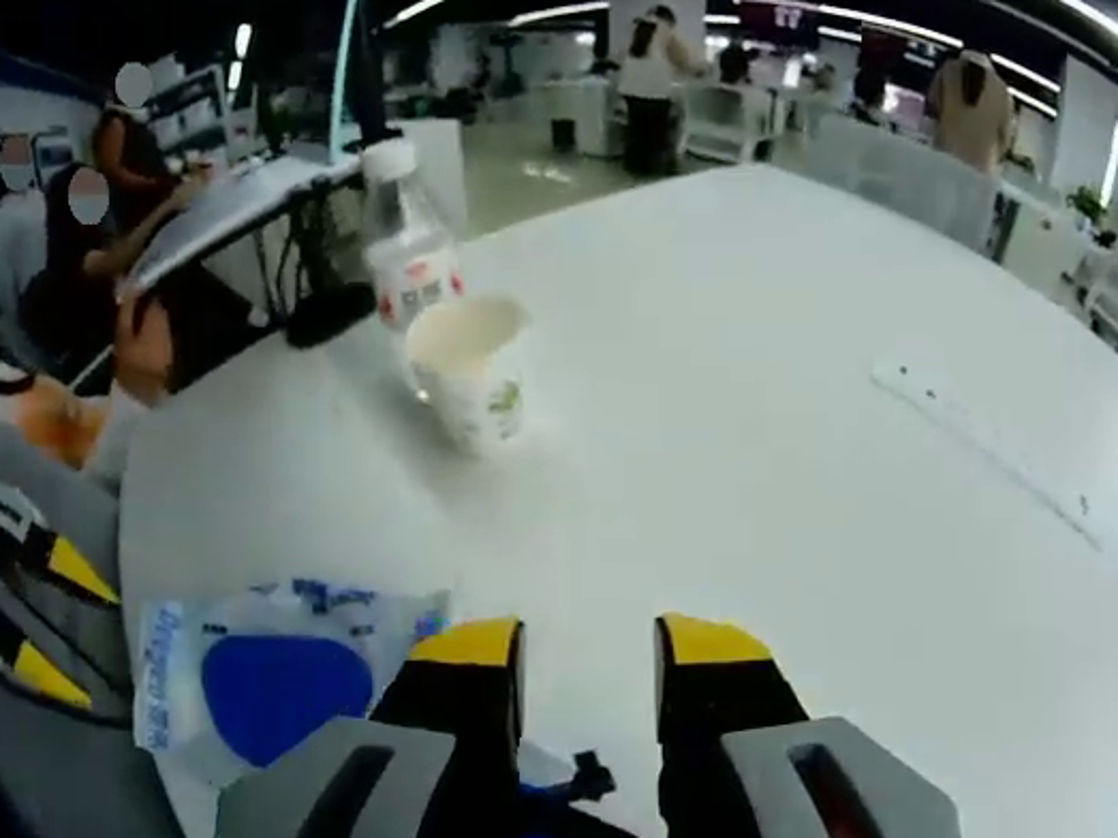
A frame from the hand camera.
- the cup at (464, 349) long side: 90 millimeters.
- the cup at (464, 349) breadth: 55 millimeters.
